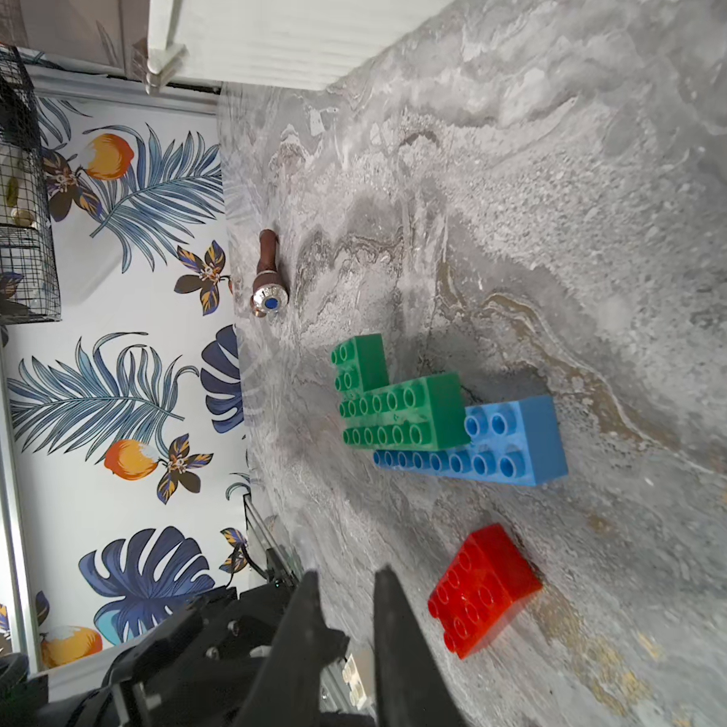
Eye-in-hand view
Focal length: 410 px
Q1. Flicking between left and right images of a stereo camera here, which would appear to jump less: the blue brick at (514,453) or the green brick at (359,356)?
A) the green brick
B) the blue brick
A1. A

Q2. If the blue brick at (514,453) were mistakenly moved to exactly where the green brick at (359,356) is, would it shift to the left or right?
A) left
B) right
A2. A

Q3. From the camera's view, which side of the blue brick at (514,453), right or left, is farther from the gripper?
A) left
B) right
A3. B

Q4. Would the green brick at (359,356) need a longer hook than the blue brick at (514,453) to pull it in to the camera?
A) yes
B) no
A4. A

